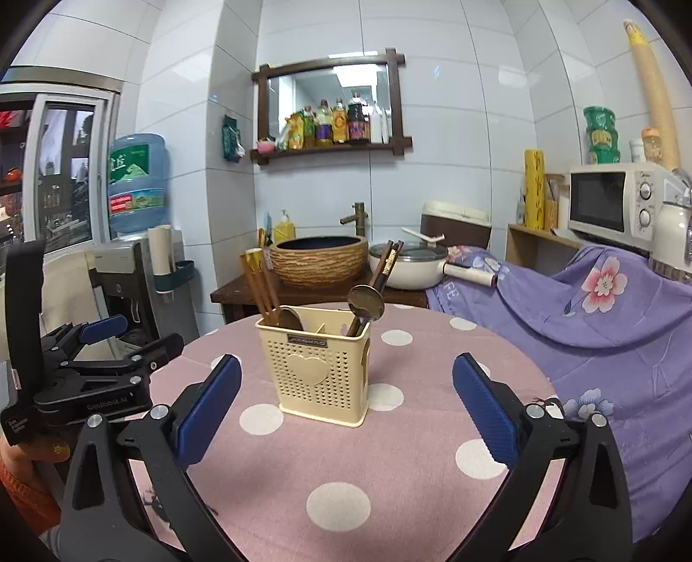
The range from the camera to the metal spoon at x=366, y=303 is 30 cm.
The estimated depth of the cream slotted utensil holder at x=316, y=368 from the camera is 32 cm.
Along the camera's viewing axis, point x=168, y=160 is 87 cm out.
From point x=437, y=333 to the cream slotted utensil holder at x=316, y=368 it is 37 cm.
The estimated distance from the metal spoon at x=366, y=303 to point x=385, y=155 is 105 cm.
